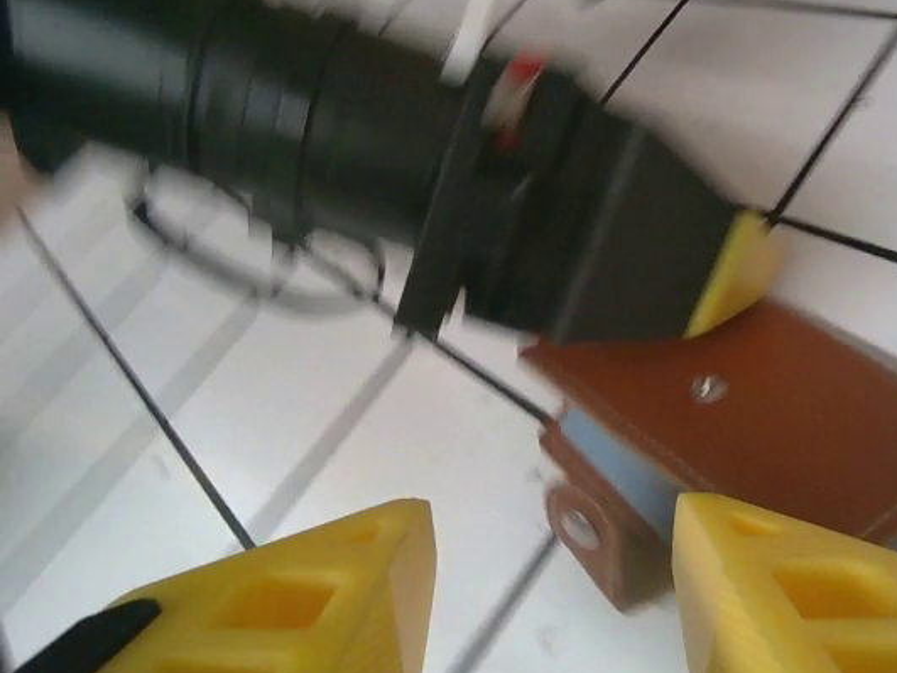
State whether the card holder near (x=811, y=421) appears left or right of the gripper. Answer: right
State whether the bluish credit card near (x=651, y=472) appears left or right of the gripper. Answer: right
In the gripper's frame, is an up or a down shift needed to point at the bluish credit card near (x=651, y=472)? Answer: down
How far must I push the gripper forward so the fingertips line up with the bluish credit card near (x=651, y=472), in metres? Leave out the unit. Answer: 0.046
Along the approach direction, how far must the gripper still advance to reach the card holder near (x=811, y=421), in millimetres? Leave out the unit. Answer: 49
